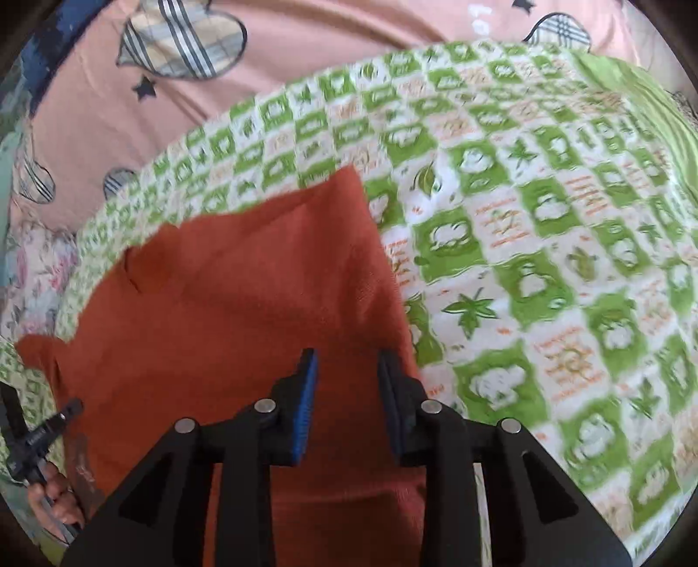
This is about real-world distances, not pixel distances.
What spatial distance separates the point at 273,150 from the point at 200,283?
0.17 metres

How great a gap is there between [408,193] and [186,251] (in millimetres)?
189

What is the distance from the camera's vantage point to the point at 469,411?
108mm

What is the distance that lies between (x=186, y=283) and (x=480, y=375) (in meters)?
0.23

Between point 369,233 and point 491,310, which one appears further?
point 369,233

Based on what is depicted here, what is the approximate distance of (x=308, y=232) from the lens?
17.7 centimetres

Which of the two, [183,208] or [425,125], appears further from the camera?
[183,208]

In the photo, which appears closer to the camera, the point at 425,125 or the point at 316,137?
the point at 425,125

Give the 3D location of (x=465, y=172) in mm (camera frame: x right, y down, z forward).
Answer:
(87, -83, 167)

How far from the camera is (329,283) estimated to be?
0.509 ft

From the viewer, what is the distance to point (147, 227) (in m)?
0.30

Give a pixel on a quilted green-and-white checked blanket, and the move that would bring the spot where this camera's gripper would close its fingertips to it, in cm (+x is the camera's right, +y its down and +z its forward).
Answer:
[545, 244], offset (12.2, -6.3, 0.1)

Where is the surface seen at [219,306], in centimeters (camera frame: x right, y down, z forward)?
(-9.4, 1.5, 18.4)

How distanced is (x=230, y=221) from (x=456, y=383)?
202 millimetres

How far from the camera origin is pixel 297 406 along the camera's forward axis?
3.23 inches

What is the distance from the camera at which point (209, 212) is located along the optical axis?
256 millimetres

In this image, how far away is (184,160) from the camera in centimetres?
30.8

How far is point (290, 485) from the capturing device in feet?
0.35
